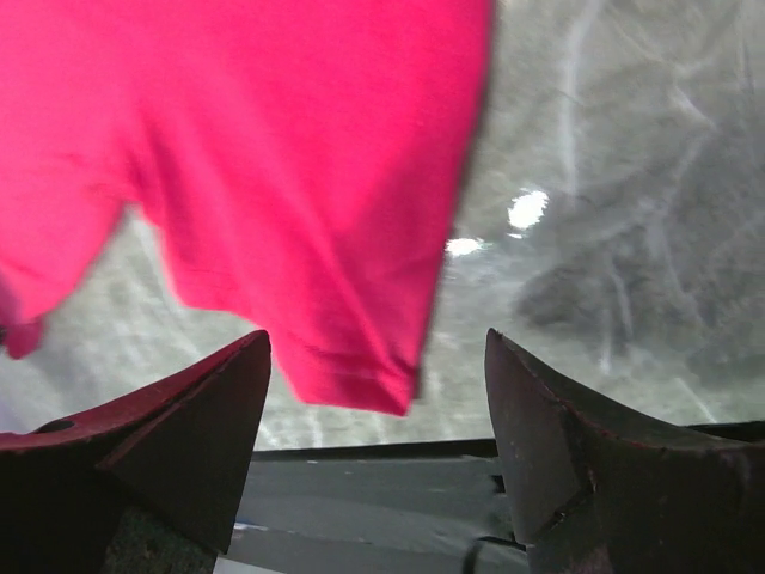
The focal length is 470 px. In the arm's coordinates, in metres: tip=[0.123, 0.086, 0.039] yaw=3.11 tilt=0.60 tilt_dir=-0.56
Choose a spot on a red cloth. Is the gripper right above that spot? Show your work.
Red cloth: pixel (288, 138)
Spot straight below the gripper: (415, 300)
Gap right in the image ≈ -0.048 m
Gap up in the image ≈ 0.052 m
Image right, in the arm's axes = (cos(yaw), sin(yaw)) = (cos(3.11), sin(3.11)) = (-1.000, 0.032)
Image up, in the arm's axes = (-sin(yaw), cos(yaw)) = (-0.032, -1.000)
Move = gap right × image right + gap up × image up = -0.048 × (-1.000, 0.032) + 0.052 × (-0.032, -1.000) = (0.046, -0.054) m
New position = tip + move = (0.123, 0.086) + (0.046, -0.054) = (0.169, 0.032) m
Length of the move = √(0.046² + (-0.054)²) = 0.071 m
Lined up (within 0.02 m)? 0.071 ≥ 0.02, so no
